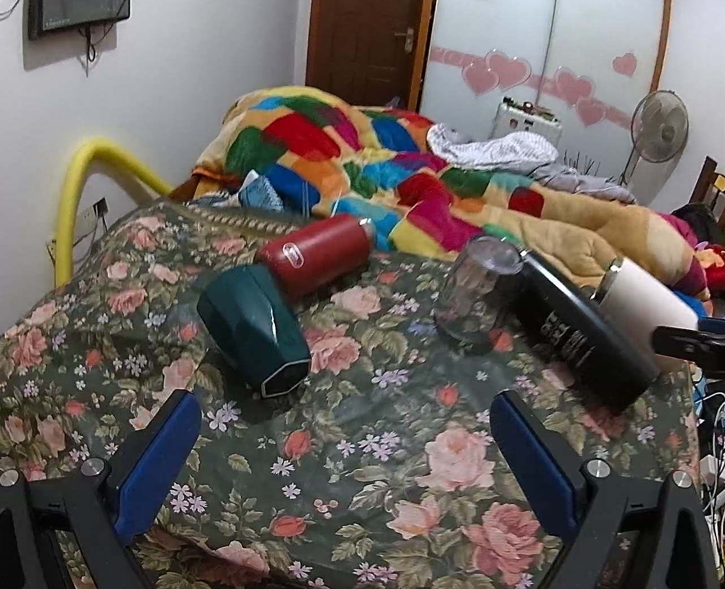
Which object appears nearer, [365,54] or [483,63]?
[483,63]

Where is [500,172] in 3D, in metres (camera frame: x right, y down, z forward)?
(0.351, -0.307, 0.794)

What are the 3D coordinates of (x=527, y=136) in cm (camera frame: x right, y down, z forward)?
(52.9, -49.7, 93.9)

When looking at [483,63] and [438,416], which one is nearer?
[438,416]

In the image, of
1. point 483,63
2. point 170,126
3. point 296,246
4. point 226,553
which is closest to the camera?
point 226,553

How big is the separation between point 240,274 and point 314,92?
2.775 feet

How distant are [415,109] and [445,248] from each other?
168.8 centimetres

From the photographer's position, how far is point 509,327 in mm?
333

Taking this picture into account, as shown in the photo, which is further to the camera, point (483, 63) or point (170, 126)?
point (483, 63)

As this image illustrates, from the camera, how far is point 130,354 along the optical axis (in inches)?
11.79

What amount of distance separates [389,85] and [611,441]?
2702 mm

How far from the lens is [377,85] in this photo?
2.338m

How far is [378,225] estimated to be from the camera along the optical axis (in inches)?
24.03

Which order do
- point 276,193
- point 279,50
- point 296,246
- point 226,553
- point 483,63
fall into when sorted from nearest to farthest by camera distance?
1. point 226,553
2. point 296,246
3. point 276,193
4. point 483,63
5. point 279,50

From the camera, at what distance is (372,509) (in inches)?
7.87

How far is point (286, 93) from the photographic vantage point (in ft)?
2.712

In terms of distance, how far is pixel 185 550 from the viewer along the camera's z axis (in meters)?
0.191

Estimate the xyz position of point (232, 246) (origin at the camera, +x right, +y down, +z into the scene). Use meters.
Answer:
(-0.214, -0.079, 0.547)

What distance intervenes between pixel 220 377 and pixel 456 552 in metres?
0.223

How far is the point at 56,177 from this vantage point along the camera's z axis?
0.757 m

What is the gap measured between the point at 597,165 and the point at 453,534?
2.357 metres

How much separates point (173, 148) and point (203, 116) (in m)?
0.285

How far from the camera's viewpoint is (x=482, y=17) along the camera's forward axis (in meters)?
1.450
